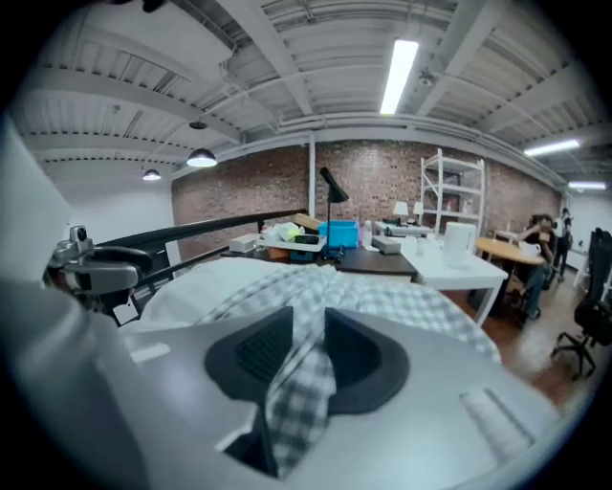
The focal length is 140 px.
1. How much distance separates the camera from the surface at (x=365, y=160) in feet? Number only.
8.1
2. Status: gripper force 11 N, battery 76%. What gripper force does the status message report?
The reported gripper force is 11 N.
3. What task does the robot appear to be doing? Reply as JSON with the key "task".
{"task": "gripping and handling a piece of checkered cloth"}
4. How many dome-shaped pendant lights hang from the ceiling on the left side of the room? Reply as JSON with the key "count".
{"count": 2}
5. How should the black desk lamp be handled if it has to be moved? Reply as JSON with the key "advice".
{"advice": "Hold it firmly by its stand or base, keep it upright, and avoid pulling on its head."}
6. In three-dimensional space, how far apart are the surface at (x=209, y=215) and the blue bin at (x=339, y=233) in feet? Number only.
14.5
